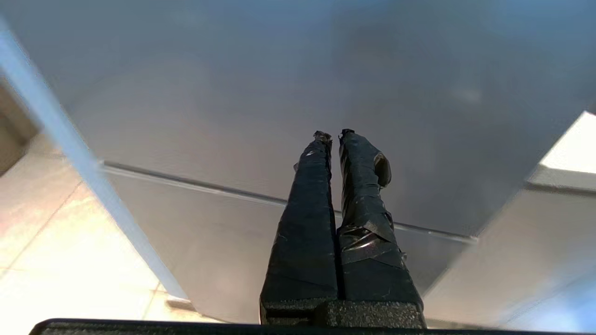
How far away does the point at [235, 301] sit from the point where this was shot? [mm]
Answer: 894 millimetres
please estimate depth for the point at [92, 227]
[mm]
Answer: 1274 millimetres
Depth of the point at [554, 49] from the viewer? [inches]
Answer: 9.2 inches
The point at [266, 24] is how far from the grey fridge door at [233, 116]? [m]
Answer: 0.118 metres
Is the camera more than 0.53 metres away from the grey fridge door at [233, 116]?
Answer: no
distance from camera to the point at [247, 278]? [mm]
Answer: 727 millimetres
